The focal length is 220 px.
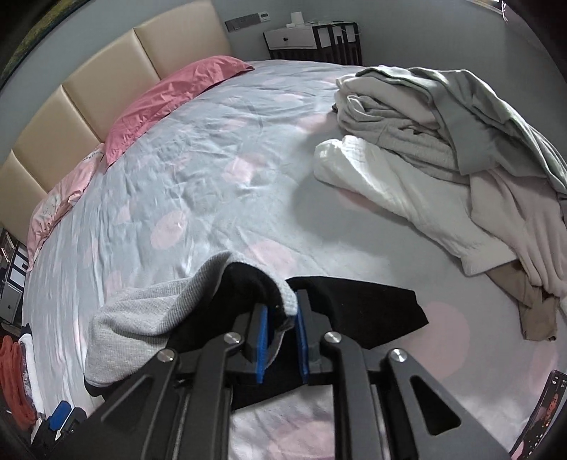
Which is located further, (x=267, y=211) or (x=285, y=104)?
(x=285, y=104)

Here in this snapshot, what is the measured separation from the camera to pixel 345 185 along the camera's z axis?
0.226 meters

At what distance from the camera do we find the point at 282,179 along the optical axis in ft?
0.911

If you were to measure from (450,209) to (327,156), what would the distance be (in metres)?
0.146

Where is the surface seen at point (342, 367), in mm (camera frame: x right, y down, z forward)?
(20, 42, 61)

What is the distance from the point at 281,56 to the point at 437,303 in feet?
5.168

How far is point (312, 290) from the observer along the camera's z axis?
6.44 inches

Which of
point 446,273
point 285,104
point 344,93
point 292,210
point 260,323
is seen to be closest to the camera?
point 260,323

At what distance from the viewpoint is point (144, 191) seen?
387 millimetres

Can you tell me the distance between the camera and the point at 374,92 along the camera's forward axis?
0.773 ft

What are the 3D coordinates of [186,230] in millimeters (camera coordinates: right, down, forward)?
(-131, -11, 282)

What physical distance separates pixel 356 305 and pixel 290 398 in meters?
0.098

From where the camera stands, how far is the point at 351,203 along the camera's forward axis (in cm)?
22.9

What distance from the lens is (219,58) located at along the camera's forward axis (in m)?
0.652

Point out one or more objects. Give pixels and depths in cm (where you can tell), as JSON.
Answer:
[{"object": "phone", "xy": [546, 414]}, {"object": "orange folded cloth", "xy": [13, 381]}, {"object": "bed", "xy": [198, 184], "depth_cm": 33.2}]

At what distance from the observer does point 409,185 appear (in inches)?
7.62

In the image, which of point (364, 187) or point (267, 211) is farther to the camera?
point (267, 211)

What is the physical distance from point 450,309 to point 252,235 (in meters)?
0.220
